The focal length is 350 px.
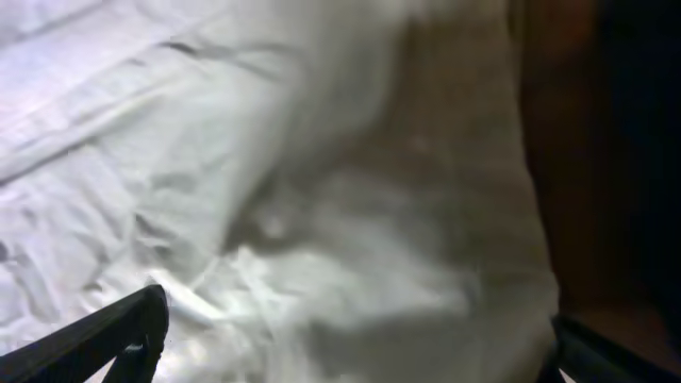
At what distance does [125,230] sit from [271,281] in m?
0.09

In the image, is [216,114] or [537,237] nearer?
[537,237]

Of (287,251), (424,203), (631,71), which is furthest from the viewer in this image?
(287,251)

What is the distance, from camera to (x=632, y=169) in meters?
0.08

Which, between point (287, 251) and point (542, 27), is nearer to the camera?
point (542, 27)

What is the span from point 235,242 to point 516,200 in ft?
0.33

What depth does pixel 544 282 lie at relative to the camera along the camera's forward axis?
89mm

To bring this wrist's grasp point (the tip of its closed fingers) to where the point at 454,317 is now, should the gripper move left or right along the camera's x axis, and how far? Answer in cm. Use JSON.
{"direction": "right", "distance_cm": 3.5}

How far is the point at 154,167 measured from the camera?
158 millimetres

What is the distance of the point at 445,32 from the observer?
0.09 m

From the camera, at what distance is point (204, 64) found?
137mm

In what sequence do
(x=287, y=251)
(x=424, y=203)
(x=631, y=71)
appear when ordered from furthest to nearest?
(x=287, y=251), (x=424, y=203), (x=631, y=71)

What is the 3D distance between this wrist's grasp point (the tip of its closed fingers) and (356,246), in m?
0.03

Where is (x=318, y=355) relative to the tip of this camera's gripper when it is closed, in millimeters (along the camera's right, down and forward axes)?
(-7, 26, 31)

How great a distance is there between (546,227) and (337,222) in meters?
0.06

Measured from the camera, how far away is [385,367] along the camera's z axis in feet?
0.37

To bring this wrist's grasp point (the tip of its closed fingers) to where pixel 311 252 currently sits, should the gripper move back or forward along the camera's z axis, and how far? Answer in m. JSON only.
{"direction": "forward", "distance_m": 0.027}

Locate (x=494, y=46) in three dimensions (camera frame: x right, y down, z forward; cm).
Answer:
(4.1, -3.7, 8.9)

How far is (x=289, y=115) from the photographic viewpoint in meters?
0.12

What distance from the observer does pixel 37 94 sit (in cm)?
20.0

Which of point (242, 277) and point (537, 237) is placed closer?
point (537, 237)

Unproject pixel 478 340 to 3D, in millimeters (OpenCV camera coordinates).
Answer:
(40, 43, 98)

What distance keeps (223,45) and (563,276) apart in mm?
134

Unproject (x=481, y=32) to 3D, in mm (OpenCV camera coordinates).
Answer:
(38, -41, 90)

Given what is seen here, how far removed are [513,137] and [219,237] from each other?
113 millimetres

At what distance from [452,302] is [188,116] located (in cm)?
12.3

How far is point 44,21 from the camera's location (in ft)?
0.63
